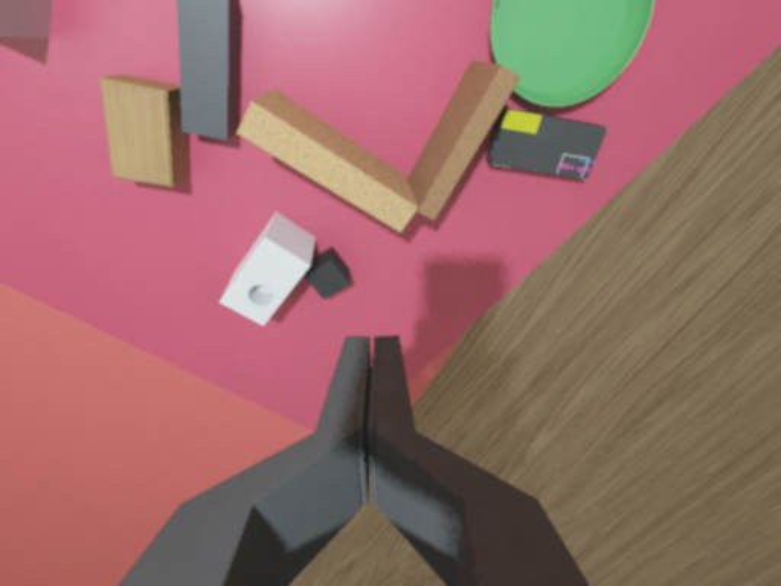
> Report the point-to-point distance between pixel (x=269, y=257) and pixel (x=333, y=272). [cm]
5.2 cm
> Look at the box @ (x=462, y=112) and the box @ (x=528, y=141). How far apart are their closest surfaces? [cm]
2.0 cm
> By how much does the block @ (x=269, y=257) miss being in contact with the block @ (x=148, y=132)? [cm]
6.1 cm
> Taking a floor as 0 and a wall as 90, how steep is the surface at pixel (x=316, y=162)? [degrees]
0 degrees
